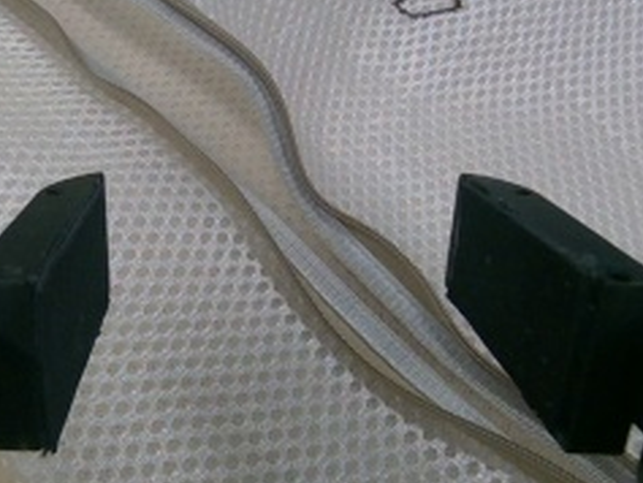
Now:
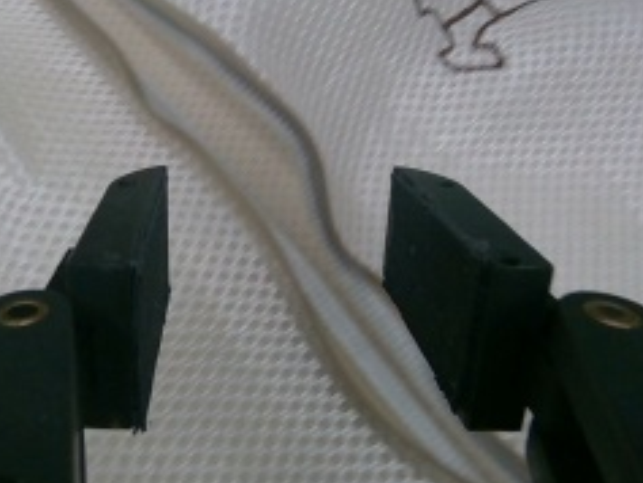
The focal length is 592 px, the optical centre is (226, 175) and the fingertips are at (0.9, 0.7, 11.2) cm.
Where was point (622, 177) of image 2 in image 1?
[597, 108]
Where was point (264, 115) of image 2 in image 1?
[215, 57]
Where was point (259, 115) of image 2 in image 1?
[208, 62]
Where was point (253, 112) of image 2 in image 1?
[201, 61]
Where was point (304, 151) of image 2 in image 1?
[266, 100]
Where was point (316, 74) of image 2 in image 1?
[268, 22]
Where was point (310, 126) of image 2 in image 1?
[267, 75]
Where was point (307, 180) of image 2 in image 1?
[272, 134]
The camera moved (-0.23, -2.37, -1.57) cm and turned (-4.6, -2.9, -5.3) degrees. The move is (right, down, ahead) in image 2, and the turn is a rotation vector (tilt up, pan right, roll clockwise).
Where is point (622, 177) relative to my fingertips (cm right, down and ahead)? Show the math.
Match in image 1: (597, 108)
Lens distortion: small
With the camera's turn undone = (597, 108) rotated by (4.6, 2.9, 5.3) degrees = (651, 94)
Shift in y = 94 - 177 = -83 px
Pixels from centre = 94 - 175 = -81 px
Depth = (focal length * move down - pixels from centre * move ahead) / shift = (592 * (-2.37) - (-81) * (-1.57)) / (-83) = (-1403.04 - 127.17) / (-83) = -1530.21 / (-83) = 18.4 cm
Right of the camera = (x - centre x) * depth / focal length = (622 - 226) * 18.4 / 592 = 12.3 cm
Down from the camera = (y - centre y) * depth / focal length = (177 - 175) * 18.4 / 592 = 0.1 cm
From the fingertips = (right, down, depth) - fingertips = (12.3, 0.1, 18.4) - (0.9, 0.7, 11.2) = (11.4, -0.6, 7.2) cm
Between the fingers? no
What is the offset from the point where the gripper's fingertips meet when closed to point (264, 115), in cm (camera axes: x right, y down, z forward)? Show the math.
Match in image 1: (215, 57)
Lens distortion: small
With the camera's turn undone = (215, 57) rotated by (4.6, 2.9, 5.3) degrees = (258, 7)
Shift in y = 7 - 115 = -108 px
Pixels from centre = 7 - 175 = -168 px
Depth = (focal length * move down - pixels from centre * move ahead) / shift = (592 * (-2.37) - (-168) * (-1.57)) / (-108) = (-1403.04 - 263.76) / (-108) = -1666.8 / (-108) = 15.4 cm
Right of the camera = (x - centre x) * depth / focal length = (264 - 226) * 15.4 / 592 = 1.0 cm
Down from the camera = (y - centre y) * depth / focal length = (115 - 175) * 15.4 / 592 = -1.6 cm
From the fingertips = (right, down, depth) - fingertips = (1.0, -1.6, 15.4) - (0.9, 0.7, 11.2) = (0.1, -2.3, 4.2) cm
Between the fingers? no
